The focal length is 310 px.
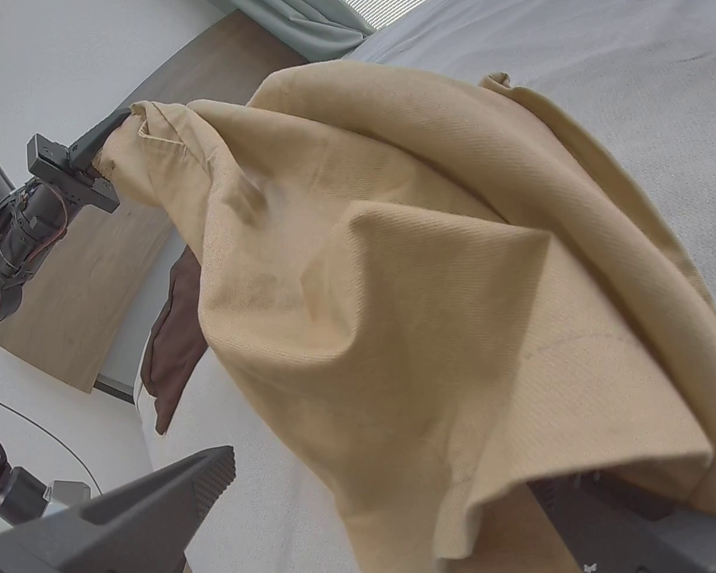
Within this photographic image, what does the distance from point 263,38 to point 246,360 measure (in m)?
1.504

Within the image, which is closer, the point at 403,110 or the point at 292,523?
the point at 403,110

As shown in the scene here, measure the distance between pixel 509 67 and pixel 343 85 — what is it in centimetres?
21.8

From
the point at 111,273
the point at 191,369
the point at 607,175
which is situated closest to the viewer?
the point at 607,175

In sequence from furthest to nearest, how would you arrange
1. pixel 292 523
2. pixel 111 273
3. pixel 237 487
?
pixel 111 273 > pixel 237 487 > pixel 292 523

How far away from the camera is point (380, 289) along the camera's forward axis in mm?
74

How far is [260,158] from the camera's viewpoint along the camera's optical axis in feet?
0.522

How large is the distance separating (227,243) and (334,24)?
1.335 m

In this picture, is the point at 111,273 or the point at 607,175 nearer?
the point at 607,175

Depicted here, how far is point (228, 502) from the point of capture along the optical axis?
0.674 feet

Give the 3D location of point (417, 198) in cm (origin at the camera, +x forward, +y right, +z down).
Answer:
(10.1, 2.0, -3.0)

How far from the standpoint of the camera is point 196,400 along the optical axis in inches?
13.52

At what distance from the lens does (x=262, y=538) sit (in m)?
0.162

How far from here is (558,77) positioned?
0.177 m

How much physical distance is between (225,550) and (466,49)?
0.579 m

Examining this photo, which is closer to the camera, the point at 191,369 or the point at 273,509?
the point at 273,509

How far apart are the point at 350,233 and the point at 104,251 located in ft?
3.234

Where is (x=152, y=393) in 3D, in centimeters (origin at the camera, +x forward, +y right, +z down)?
(48.9, -38.3, 19.5)

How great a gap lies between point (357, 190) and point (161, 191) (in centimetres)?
15.5

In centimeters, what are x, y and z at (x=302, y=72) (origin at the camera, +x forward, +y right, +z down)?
(15.0, -3.2, -12.0)

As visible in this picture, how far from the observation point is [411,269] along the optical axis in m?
0.073

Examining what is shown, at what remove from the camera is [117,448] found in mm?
702

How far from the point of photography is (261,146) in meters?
0.157
